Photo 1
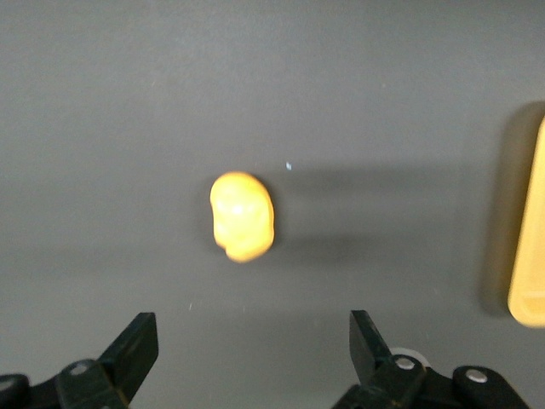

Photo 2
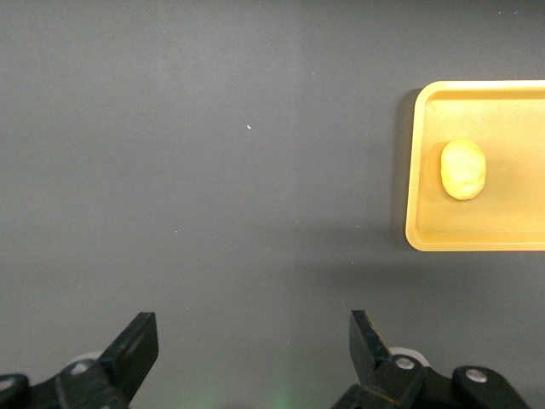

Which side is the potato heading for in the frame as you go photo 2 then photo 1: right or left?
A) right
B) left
B)

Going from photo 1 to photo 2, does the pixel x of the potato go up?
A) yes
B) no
A)

